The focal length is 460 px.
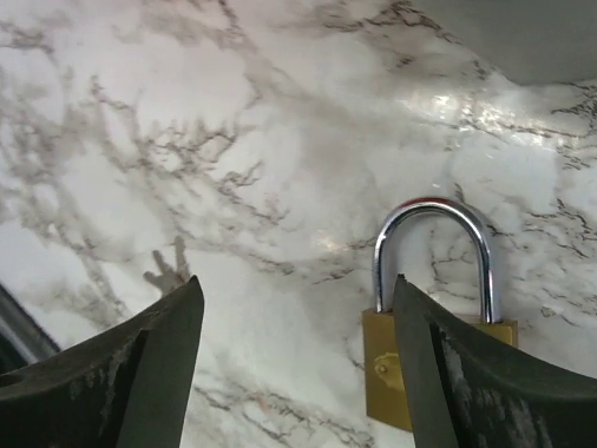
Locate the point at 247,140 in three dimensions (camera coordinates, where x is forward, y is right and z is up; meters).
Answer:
(0.260, -0.028, 0.046)

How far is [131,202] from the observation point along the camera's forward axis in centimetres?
32.4

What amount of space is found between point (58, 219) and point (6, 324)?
0.147m

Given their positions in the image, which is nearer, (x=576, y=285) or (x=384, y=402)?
(x=576, y=285)

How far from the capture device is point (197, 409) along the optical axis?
0.295 m

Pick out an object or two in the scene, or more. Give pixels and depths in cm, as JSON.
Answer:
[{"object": "marble table", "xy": [111, 126], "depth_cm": 33.3}, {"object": "brass padlock", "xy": [380, 362], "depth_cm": 20.1}]

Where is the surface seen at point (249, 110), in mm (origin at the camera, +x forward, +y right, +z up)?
(258, -27, 63)

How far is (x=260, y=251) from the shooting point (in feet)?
0.848

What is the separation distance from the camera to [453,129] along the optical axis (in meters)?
0.194

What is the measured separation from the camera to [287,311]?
0.249 metres

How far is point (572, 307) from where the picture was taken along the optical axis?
0.558 ft

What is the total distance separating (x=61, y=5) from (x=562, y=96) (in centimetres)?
36.0

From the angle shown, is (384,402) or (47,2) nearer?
(384,402)

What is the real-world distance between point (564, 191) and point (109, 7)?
313 millimetres

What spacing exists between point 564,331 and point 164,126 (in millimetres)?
250

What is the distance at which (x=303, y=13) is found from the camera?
0.770 ft

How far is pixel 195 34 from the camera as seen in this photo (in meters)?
0.280
